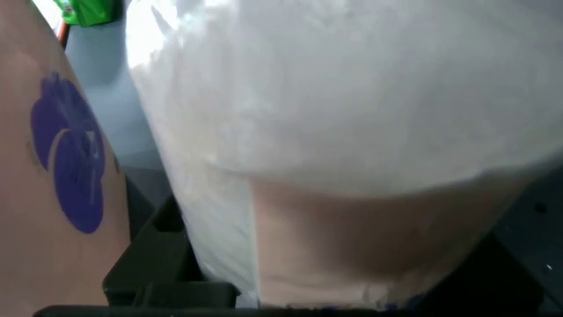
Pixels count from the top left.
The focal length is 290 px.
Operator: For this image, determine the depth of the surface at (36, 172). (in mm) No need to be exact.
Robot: ~114 millimeters
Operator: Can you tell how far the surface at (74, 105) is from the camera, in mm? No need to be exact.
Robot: ~160 millimeters
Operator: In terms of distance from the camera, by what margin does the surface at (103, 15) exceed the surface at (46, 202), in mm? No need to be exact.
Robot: ~295 millimeters
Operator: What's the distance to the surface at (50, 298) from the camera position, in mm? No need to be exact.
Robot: ~115 millimeters
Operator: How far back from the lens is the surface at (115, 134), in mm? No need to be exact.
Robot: ~279 millimeters
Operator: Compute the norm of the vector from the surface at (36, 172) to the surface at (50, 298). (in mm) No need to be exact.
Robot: ~51 millimeters
